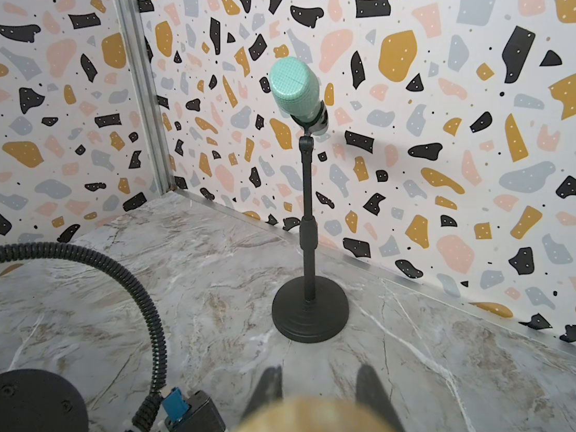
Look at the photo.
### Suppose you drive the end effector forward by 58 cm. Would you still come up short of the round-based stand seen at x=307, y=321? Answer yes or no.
No.

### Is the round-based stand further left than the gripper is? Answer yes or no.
Yes.

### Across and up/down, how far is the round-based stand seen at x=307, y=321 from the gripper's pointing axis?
Left: 1.9 cm, down: 28.8 cm.

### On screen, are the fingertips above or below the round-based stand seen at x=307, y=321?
Below.

